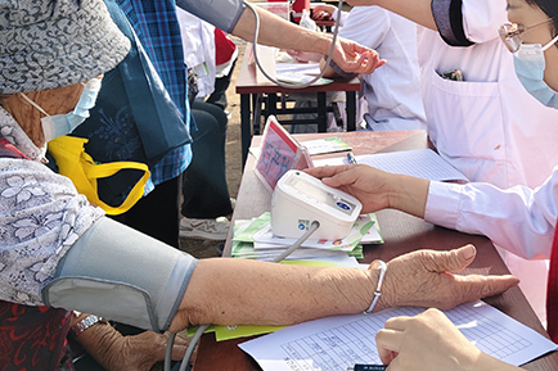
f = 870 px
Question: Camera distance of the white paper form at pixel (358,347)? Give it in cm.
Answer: 96.7 cm

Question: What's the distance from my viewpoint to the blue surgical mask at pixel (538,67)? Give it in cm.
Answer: 104.2 cm

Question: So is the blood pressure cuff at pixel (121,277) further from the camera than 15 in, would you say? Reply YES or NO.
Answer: YES

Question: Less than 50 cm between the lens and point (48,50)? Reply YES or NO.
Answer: NO

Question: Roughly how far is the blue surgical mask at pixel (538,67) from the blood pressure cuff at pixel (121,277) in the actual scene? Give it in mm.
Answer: 531 mm

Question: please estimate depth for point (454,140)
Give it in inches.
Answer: 60.1 in

